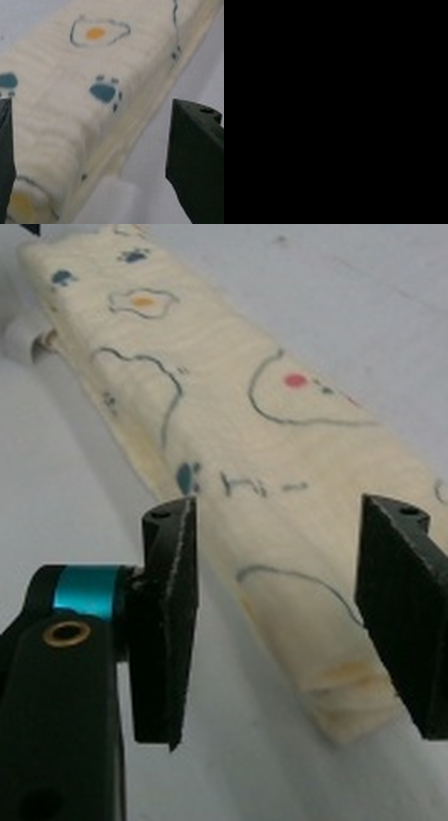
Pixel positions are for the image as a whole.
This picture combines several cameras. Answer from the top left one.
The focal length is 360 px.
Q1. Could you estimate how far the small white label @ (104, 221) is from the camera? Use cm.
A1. about 14.5 cm

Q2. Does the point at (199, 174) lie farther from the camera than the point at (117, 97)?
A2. nope

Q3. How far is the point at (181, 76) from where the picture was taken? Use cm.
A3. about 21.0 cm

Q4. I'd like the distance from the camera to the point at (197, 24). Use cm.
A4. about 22.8 cm

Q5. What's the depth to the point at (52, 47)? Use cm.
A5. about 17.1 cm

